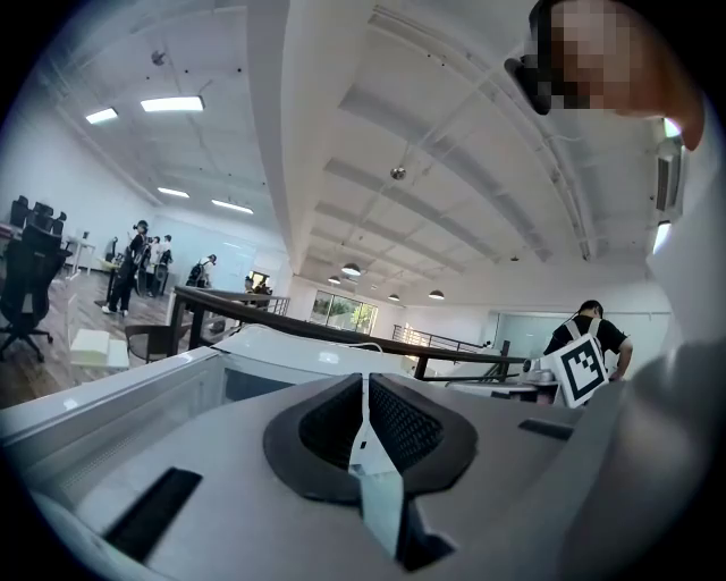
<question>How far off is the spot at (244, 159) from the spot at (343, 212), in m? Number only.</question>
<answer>2.746</answer>
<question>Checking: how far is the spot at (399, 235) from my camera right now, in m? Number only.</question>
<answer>4.889</answer>
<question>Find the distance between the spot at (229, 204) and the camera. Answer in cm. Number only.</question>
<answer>330.9</answer>
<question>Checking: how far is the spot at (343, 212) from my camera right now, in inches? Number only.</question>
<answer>172.2</answer>
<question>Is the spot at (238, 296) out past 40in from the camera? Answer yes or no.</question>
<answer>yes</answer>
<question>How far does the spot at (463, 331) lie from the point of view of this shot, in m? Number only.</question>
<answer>5.258</answer>
